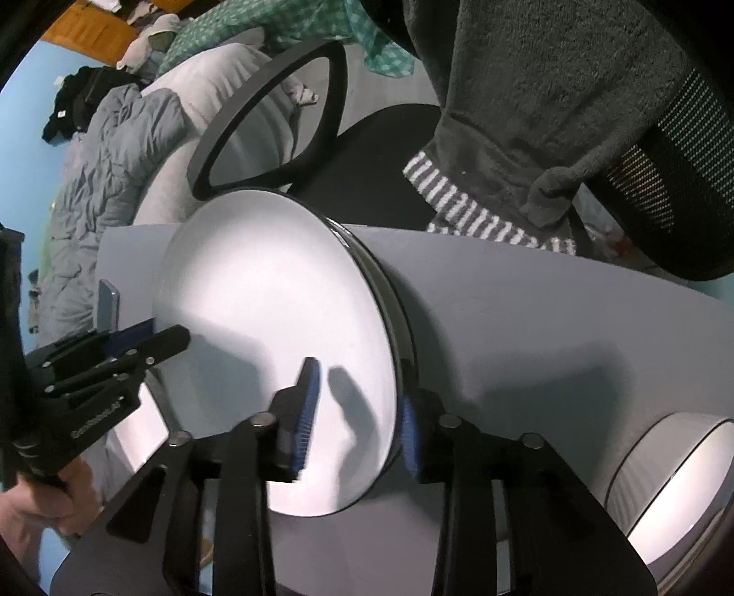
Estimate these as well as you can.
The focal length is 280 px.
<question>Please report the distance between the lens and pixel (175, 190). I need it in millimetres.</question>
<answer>Depth: 569mm.</answer>
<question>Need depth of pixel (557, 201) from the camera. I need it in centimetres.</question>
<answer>About 23.4cm.</answer>
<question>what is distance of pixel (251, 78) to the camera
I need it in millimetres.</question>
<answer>I'd say 250mm.</answer>
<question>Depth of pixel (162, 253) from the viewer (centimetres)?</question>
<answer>The depth is 20.4cm.</answer>
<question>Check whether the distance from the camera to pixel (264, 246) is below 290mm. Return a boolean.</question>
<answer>true</answer>
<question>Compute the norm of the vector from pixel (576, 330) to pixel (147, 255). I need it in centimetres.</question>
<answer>Roughly 33.0cm in a straight line.</answer>
